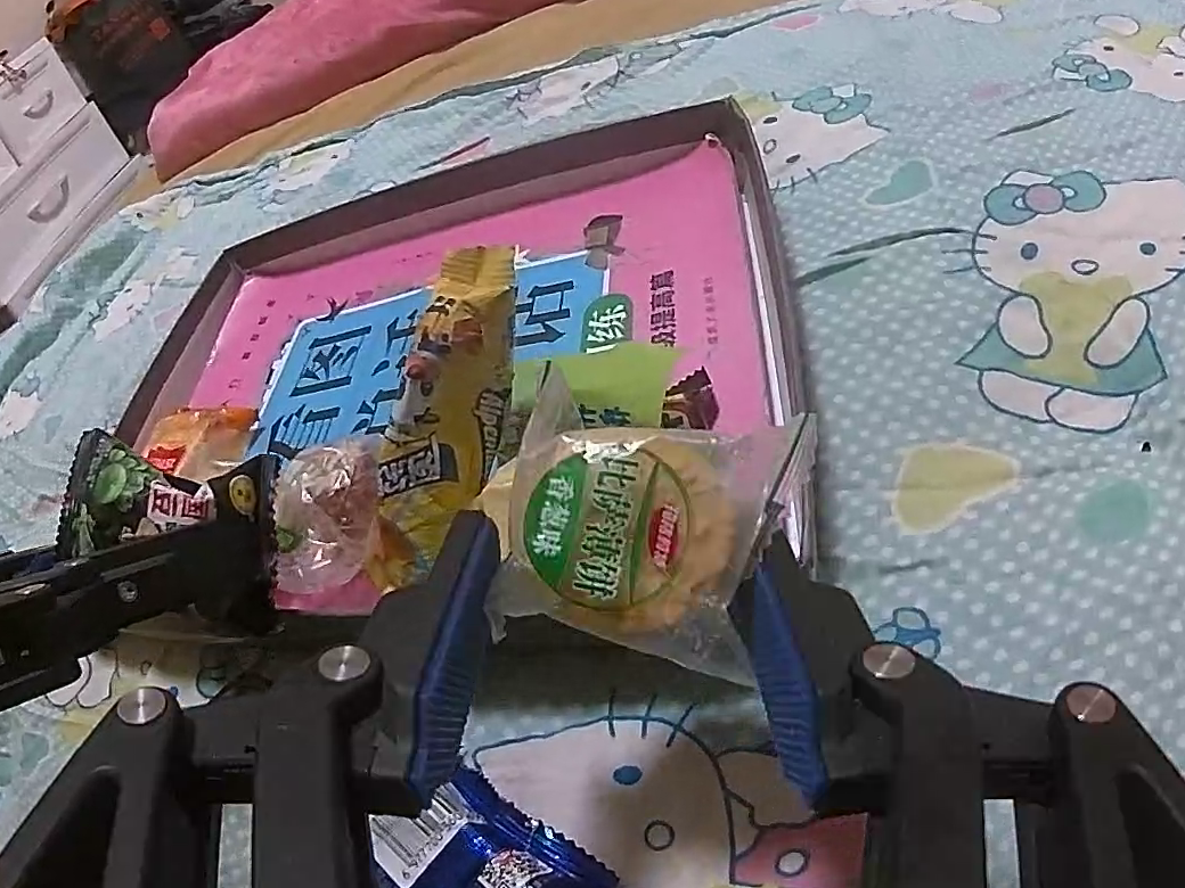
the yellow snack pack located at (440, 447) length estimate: 8.7 cm
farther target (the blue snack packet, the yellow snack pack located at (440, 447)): the yellow snack pack
